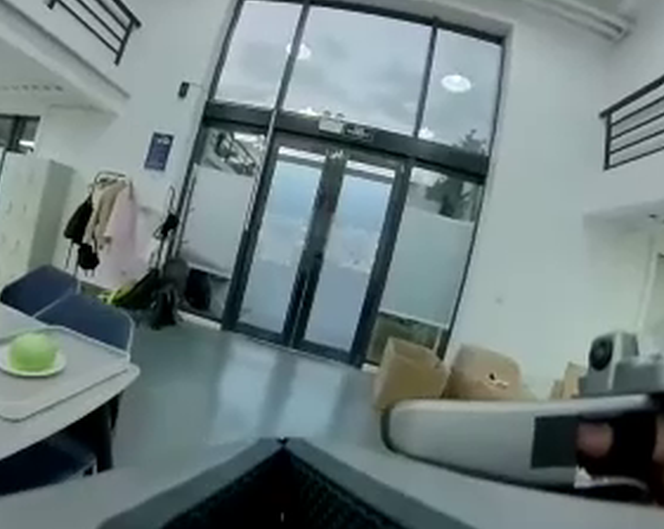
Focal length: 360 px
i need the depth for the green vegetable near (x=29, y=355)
1.8 feet.
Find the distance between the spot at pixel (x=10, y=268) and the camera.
11.2 feet.
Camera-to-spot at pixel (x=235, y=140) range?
13.7 feet.
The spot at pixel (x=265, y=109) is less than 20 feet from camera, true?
Yes.
